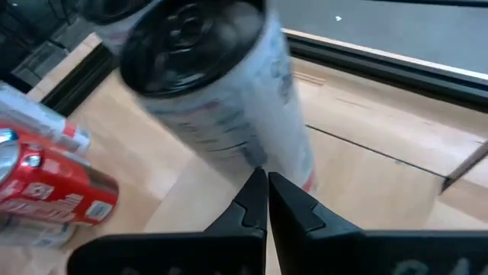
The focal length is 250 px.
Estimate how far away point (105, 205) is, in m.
0.291
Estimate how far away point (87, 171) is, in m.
0.279
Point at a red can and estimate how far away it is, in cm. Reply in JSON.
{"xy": [55, 190], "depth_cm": 23.9}
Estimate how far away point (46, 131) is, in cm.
32.2
